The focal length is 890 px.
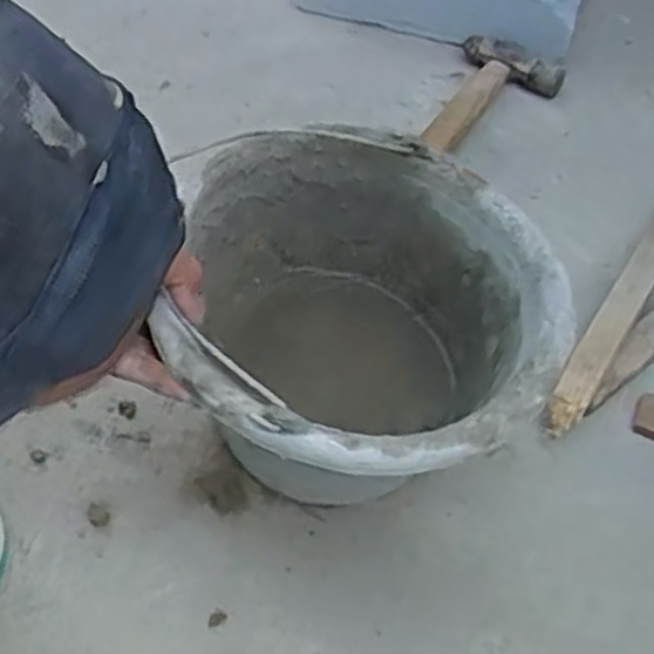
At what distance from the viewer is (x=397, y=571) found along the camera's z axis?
60.5 centimetres

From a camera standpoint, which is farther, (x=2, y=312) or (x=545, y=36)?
(x=545, y=36)

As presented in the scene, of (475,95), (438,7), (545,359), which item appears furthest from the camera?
(438,7)

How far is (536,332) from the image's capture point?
54.5 cm

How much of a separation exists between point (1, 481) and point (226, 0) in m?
0.655

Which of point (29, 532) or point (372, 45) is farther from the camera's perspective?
point (372, 45)

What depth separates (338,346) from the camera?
2.170 feet

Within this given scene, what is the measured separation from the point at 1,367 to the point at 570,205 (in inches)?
27.62

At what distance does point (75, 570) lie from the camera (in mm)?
583

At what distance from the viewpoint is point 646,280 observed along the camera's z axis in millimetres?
767

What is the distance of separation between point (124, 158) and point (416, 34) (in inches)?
31.99

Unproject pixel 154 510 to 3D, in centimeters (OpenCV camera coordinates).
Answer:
(-11.9, 12.5, 61.4)

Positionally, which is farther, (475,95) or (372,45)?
(372,45)

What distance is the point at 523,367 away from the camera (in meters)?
0.526

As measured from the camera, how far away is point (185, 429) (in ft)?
2.152

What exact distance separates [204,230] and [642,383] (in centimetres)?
36.5

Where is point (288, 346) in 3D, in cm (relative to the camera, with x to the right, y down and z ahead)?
(-2.9, 1.4, 65.7)

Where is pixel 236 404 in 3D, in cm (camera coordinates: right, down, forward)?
(-4.9, 4.1, 47.9)

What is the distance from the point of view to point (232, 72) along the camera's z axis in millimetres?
926

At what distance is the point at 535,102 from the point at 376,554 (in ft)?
1.809

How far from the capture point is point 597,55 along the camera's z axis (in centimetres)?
105.9

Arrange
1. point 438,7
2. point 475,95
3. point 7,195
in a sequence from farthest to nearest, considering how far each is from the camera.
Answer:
point 438,7 > point 475,95 > point 7,195

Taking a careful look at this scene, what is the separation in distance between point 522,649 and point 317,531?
0.481ft
